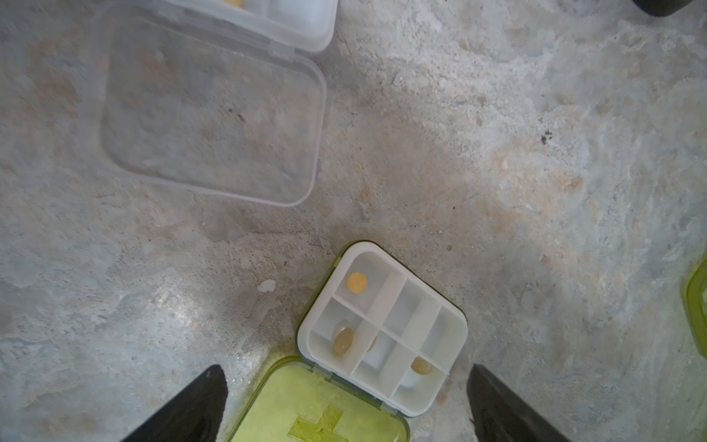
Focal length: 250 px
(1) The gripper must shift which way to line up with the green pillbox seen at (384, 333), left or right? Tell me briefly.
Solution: Looks like right.
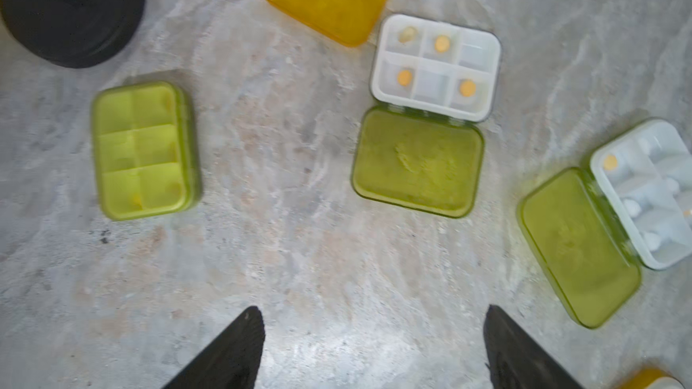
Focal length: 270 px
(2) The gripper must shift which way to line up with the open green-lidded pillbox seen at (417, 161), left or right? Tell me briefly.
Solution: Looks like right.
